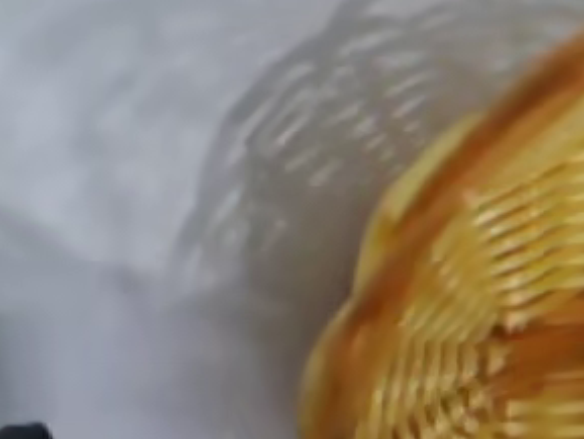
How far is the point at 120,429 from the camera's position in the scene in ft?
0.543

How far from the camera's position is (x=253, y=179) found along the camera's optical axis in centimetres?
16.7

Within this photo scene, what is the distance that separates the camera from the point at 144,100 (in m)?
0.158

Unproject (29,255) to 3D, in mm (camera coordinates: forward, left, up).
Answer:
(155, 38, -5)

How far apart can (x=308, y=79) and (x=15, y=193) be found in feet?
0.158

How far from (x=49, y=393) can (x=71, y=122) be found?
0.134 feet

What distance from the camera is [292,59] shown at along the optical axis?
6.52 inches

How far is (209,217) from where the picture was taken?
0.165 metres

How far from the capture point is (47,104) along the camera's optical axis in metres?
0.152

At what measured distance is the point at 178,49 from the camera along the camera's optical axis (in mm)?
158

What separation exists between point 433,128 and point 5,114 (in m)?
0.070

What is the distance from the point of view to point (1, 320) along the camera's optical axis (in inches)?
6.11

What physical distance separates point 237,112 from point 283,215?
1.9 cm

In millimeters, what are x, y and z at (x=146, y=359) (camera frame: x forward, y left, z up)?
(165, 23, -22)

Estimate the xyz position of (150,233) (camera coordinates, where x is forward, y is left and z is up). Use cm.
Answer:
(16.1, 2.2, -0.2)

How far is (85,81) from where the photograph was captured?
0.154 metres

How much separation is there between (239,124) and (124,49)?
0.021m
